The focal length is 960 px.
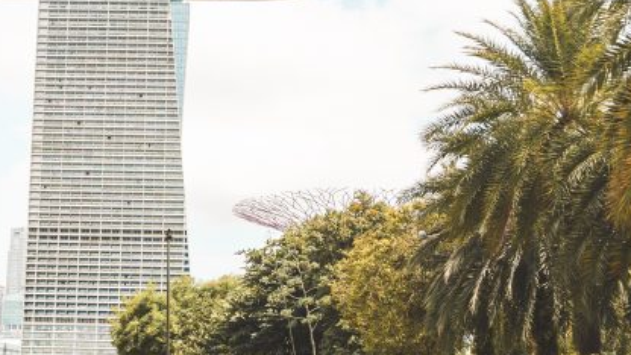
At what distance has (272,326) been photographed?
157ft

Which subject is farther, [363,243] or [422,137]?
[363,243]

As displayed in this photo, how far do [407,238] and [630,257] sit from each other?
14139 millimetres

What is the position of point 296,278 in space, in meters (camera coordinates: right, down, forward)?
(-0.96, 4.88, 46.50)

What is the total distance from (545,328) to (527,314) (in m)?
1.08

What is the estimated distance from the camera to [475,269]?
2331 centimetres

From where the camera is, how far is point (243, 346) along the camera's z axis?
48.7 metres

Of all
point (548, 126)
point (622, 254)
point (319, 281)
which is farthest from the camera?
point (319, 281)

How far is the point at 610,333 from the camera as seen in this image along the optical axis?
72.3 feet

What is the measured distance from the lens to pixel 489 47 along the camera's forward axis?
820 inches

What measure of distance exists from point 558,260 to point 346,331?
26.0 meters

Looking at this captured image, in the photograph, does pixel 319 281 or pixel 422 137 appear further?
pixel 319 281

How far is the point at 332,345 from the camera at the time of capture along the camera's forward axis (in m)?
43.8

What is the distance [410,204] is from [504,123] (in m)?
12.2

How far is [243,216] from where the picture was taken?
6896cm

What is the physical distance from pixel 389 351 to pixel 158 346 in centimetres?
2836

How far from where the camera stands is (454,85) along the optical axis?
21.9 m

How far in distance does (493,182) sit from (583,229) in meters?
2.38

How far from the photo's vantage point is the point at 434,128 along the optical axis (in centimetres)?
2179

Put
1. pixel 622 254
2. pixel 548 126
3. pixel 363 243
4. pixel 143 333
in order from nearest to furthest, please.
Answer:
1. pixel 622 254
2. pixel 548 126
3. pixel 363 243
4. pixel 143 333

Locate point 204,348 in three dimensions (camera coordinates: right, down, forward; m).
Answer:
(-6.19, 9.48, 52.75)

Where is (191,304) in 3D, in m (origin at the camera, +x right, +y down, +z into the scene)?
(-7.92, 8.11, 60.82)

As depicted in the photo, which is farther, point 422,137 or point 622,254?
point 422,137
